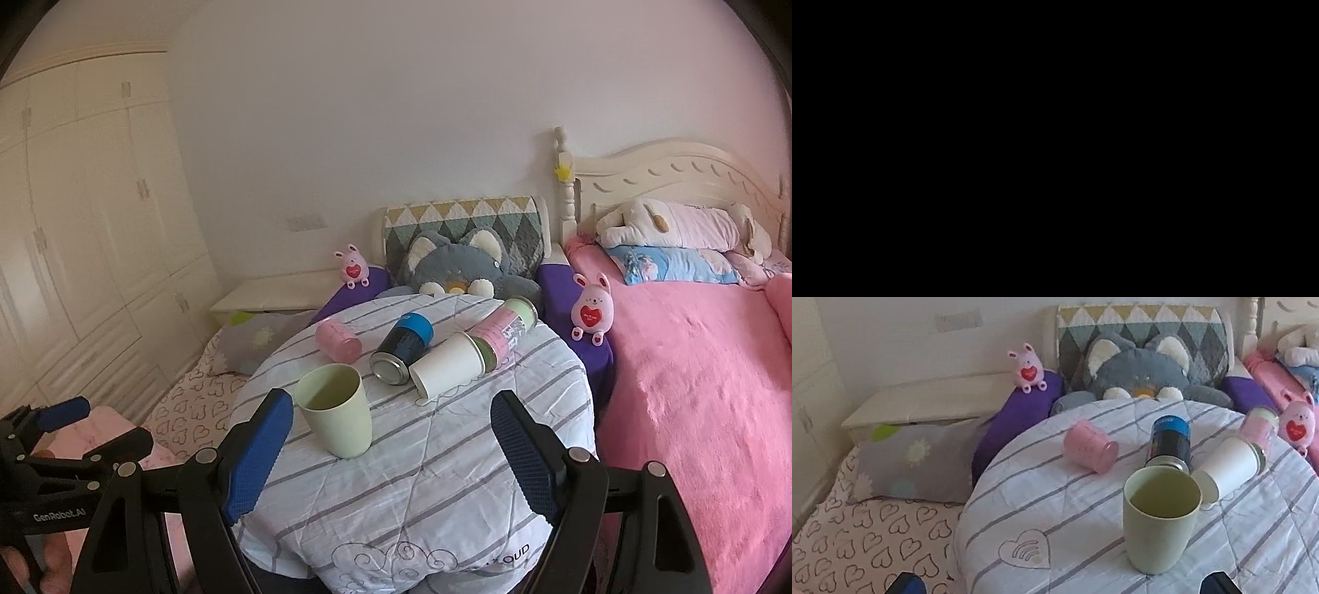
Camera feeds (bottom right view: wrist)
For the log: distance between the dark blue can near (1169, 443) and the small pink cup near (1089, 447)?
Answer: 116 millimeters
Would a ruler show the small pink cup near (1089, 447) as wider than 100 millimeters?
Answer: Nope
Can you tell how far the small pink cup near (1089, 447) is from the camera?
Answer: 480 millimeters
